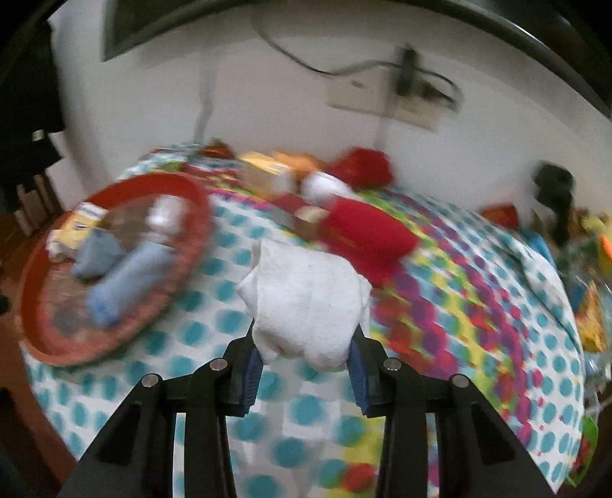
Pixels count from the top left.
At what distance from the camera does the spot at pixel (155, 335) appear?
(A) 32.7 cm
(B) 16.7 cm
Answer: B
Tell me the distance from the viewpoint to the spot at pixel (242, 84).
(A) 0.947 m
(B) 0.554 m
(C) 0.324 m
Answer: C
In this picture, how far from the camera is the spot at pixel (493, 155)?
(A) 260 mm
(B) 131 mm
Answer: A
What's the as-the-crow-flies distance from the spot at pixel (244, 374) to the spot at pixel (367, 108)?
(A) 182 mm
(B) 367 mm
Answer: B
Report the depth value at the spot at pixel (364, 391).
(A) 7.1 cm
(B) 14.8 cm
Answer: A
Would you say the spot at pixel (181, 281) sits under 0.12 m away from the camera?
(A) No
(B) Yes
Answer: A
